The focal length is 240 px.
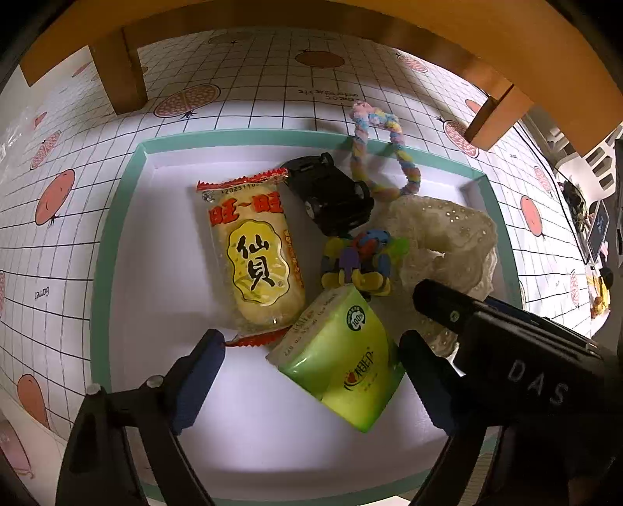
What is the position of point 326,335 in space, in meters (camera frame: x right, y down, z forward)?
(0.006, 0.025, 0.086)

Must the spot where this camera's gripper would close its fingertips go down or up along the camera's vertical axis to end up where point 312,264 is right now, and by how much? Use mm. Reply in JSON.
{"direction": "up", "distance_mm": 36}

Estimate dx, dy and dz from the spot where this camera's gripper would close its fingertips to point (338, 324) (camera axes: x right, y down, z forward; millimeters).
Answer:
(11, -13, -43)

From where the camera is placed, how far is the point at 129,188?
0.120 meters

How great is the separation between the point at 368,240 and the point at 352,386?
0.067 metres

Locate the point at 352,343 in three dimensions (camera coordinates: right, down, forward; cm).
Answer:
(1.6, 3.0, 8.9)

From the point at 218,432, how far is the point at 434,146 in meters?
0.307

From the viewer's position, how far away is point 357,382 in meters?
0.091

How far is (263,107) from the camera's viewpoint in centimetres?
18.2

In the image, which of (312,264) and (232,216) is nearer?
(232,216)

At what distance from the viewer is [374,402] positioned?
97 mm

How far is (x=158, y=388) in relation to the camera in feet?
0.202

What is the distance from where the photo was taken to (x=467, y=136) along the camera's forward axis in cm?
22.4

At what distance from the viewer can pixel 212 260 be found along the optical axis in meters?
0.135

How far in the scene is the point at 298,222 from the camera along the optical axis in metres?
0.150

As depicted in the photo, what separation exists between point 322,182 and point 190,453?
183mm

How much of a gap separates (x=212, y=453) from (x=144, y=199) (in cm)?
17.5

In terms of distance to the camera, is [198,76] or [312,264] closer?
[312,264]

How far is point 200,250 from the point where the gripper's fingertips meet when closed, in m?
0.081

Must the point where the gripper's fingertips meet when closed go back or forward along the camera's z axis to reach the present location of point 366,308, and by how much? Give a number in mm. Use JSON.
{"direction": "back", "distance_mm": 35}

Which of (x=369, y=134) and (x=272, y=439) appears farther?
(x=369, y=134)

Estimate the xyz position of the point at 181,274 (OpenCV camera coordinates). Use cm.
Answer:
(-7.8, 0.5, 12.9)

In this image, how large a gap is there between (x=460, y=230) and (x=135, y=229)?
0.692 feet

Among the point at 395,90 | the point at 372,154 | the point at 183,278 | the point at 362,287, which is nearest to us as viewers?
the point at 362,287

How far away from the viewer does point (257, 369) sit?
0.123 metres

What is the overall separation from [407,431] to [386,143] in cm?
20.0

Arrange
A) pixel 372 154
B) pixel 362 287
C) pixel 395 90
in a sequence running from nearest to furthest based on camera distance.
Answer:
1. pixel 362 287
2. pixel 372 154
3. pixel 395 90
